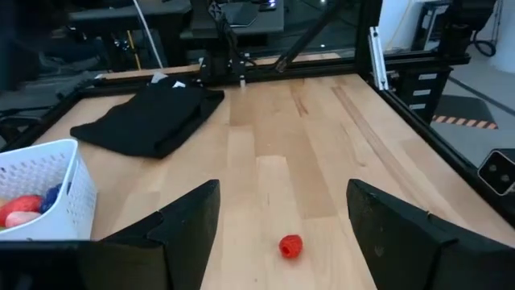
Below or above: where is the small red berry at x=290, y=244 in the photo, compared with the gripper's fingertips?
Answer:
Below.
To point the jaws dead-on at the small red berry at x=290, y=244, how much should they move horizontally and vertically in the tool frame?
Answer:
Right 0.9 in and down 5.2 in.
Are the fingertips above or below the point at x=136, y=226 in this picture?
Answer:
Above.
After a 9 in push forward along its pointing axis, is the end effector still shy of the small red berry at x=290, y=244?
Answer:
Nope.
